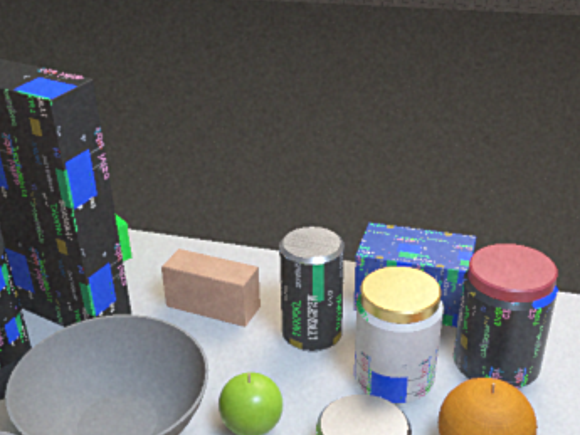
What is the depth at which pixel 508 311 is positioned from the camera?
739 millimetres

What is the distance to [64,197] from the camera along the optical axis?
0.77 metres

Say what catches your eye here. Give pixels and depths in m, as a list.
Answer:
- box (37, 177): 0.779 m
- jar (397, 335): 0.729 m

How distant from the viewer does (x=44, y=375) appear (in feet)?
2.51

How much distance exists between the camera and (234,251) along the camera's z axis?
3.341ft

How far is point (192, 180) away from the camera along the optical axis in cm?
256.3

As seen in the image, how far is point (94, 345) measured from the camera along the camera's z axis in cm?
80.1

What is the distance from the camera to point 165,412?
763 mm

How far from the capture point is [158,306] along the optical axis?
0.92m
